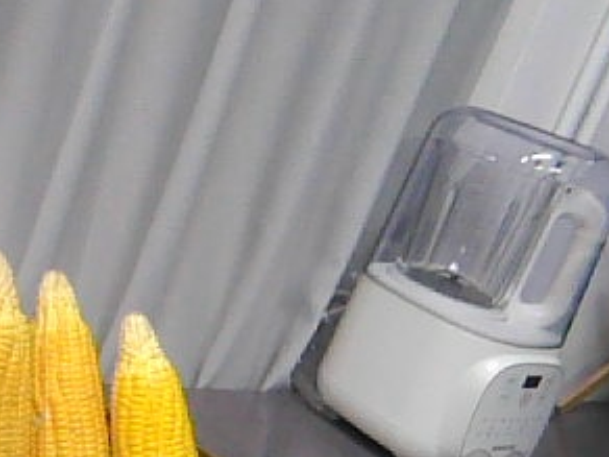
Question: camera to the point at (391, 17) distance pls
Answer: 40.7 in.

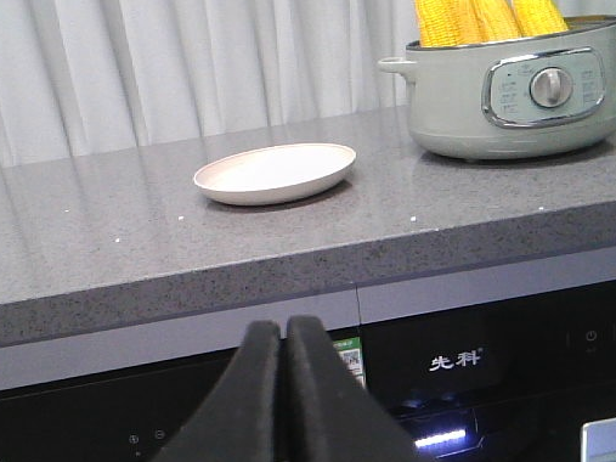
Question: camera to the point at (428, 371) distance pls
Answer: 23.9 in.

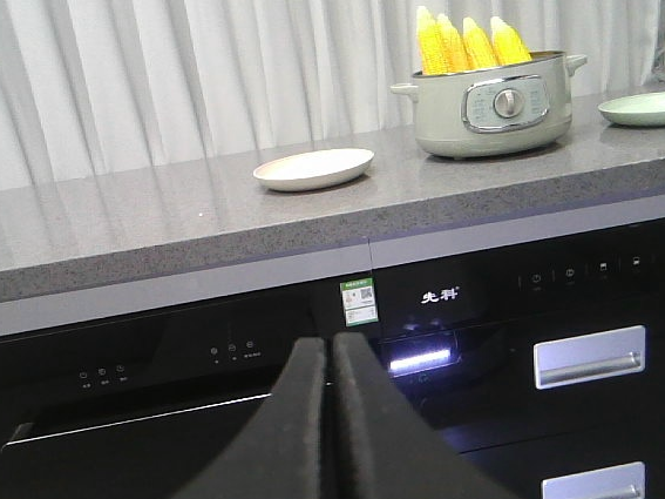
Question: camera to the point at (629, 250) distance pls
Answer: 32.1 in.

